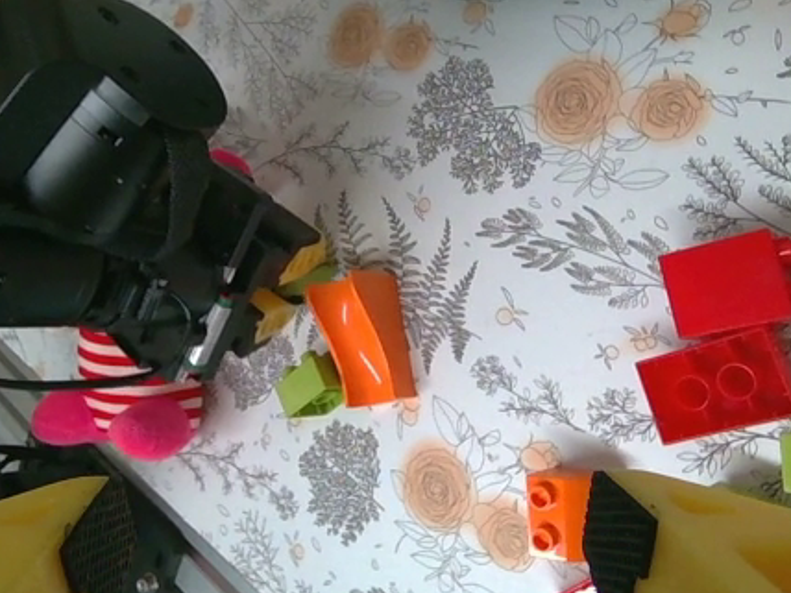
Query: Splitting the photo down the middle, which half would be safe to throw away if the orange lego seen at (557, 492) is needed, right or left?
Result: left
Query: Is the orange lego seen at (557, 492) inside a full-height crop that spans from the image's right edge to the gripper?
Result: yes
